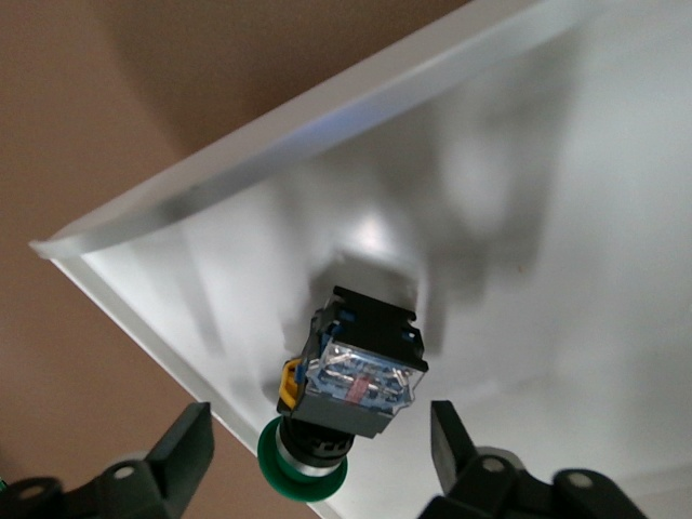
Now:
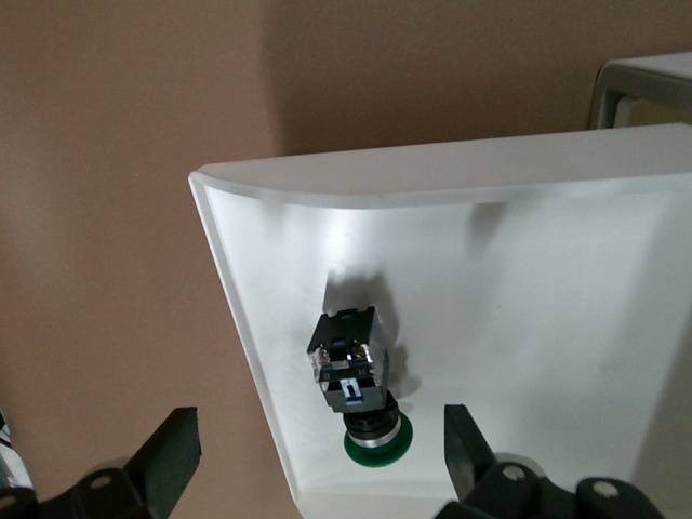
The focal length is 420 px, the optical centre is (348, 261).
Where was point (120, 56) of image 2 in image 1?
out of view
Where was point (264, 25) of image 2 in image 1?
[107, 31]
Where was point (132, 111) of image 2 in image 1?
[23, 193]
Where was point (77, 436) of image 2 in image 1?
out of view
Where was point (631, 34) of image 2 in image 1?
out of view
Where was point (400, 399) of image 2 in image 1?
hidden
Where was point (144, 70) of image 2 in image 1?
[10, 142]
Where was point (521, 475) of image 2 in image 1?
on the gripper
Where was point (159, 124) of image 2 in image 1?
[57, 196]
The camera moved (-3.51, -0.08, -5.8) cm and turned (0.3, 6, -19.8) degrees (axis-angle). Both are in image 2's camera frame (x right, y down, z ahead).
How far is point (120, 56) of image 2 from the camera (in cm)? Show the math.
In image 1: out of view, so can't triangulate
Estimated depth ~ 23.9 cm
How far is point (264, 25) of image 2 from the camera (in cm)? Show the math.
In image 1: (107, 31)
Lens distortion: small
Corrected for the turn = (107, 31) rotated by (-0.3, -6, 19.8) degrees = (147, -59)
Shift in x = 147 - 264 = -117 px
Pixels from centre = 147 - 348 = -201 px
Depth = (focal length * move right - pixels from centre * move ahead) / shift = (420 * (-3.51) - (-201) * (-5.8)) / (-117) = (-1474.2 - 1165.8) / (-117) = -2640 / (-117) = 22.6 cm
